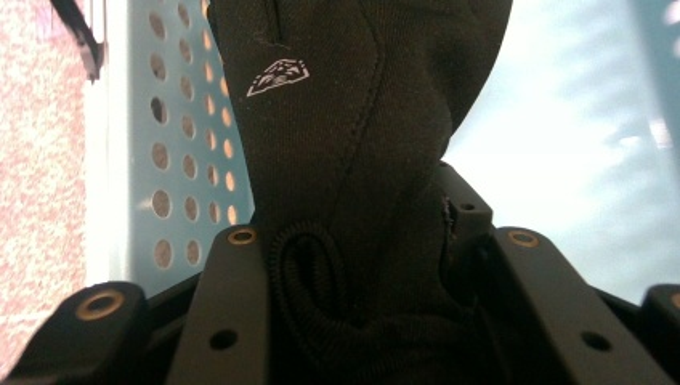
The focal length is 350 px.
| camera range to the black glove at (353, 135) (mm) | 74 |
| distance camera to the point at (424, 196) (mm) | 77 |
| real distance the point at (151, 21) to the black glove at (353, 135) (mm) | 91 |
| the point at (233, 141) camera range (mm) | 159 |
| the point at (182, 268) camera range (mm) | 109 |
